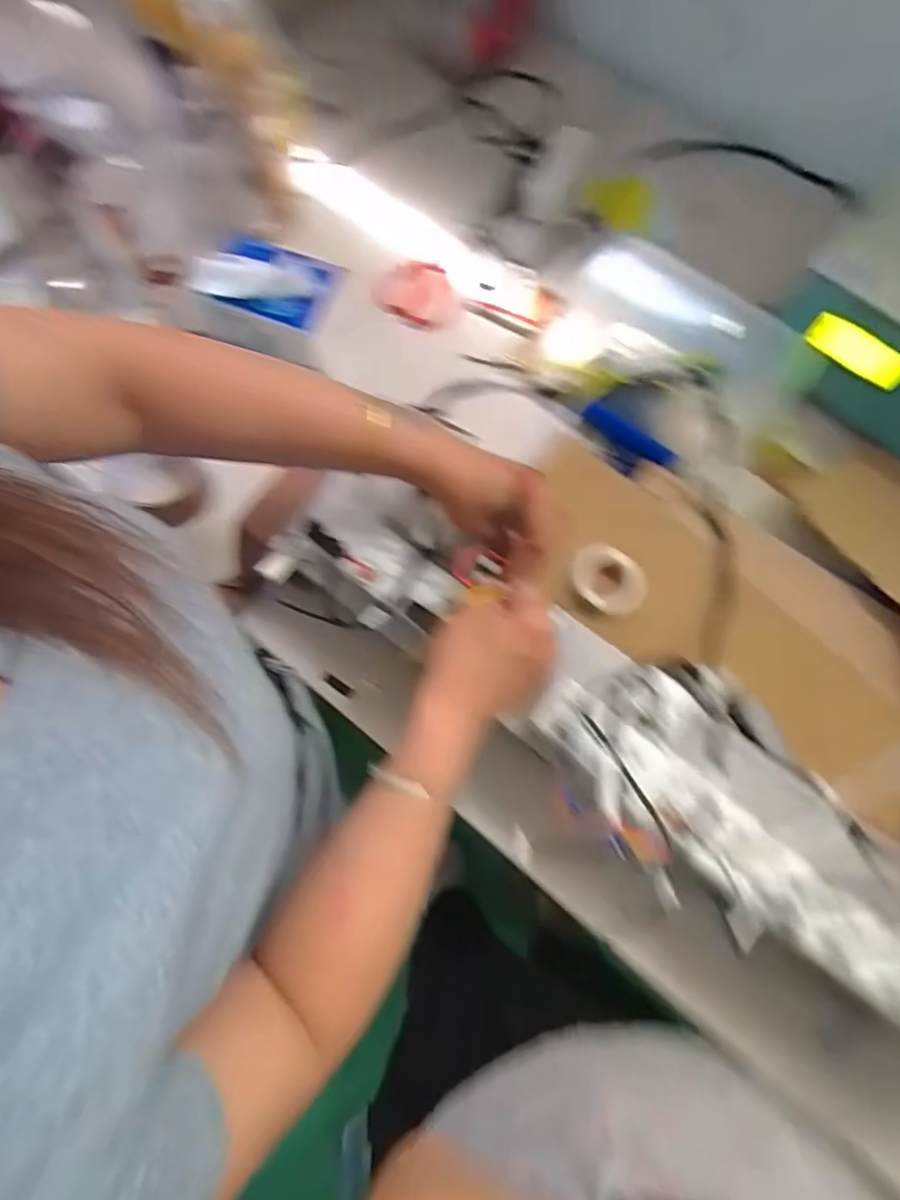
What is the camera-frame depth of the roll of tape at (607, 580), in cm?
54.3
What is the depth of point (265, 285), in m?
0.569
